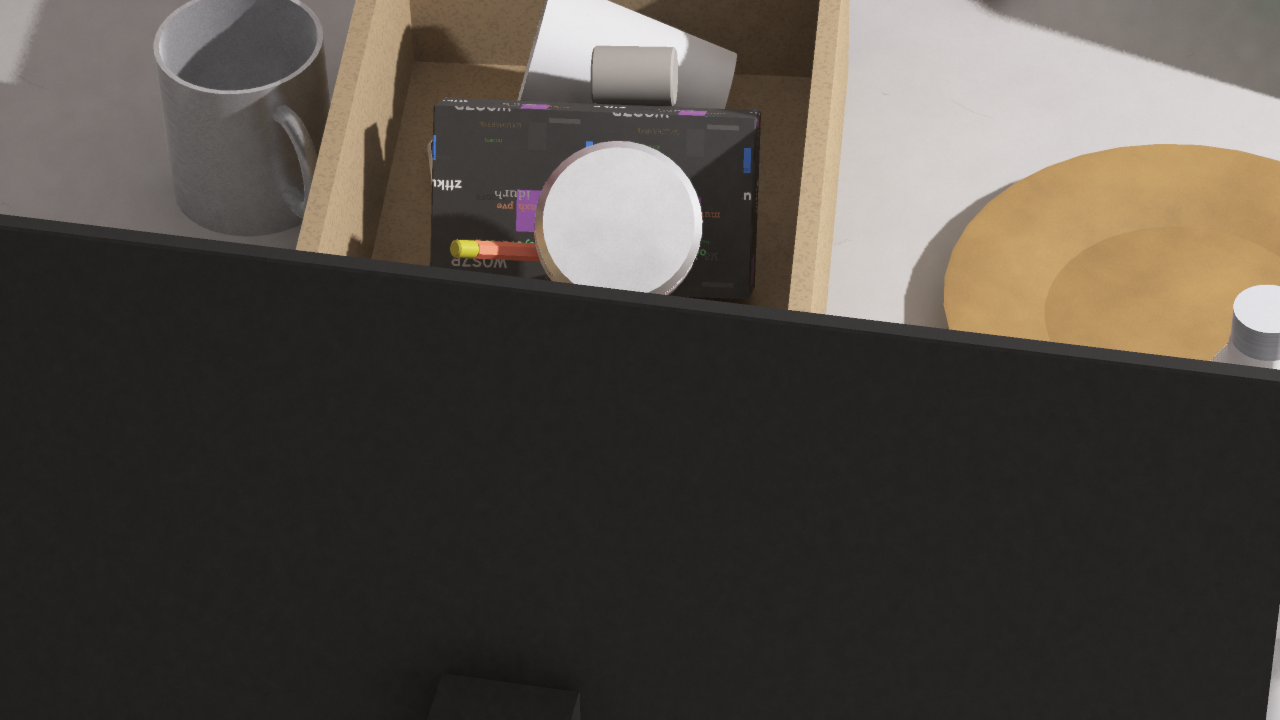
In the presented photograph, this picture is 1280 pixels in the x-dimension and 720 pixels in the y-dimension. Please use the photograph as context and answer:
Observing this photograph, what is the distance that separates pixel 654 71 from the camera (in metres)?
2.113

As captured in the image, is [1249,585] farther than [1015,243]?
No

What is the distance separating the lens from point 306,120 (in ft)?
7.055

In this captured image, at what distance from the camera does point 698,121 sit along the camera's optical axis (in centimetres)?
208.5

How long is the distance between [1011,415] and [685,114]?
2.316 feet

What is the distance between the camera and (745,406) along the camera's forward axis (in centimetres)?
143.3

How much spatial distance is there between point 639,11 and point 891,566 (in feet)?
2.710

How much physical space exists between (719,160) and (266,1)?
0.280 m

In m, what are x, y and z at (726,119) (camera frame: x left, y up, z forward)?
(-0.045, 0.126, 2.083)

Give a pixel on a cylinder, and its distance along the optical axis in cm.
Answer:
[634, 75], 211.4 cm

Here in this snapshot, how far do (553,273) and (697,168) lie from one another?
119 millimetres

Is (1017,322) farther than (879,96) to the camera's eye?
No

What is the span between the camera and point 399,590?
60.59 inches

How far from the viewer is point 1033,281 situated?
2130mm

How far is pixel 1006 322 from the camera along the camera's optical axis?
2.101 m

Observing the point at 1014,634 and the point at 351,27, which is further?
the point at 351,27

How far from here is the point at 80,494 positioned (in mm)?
1540

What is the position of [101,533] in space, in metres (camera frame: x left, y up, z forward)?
(0.210, -0.068, 1.553)
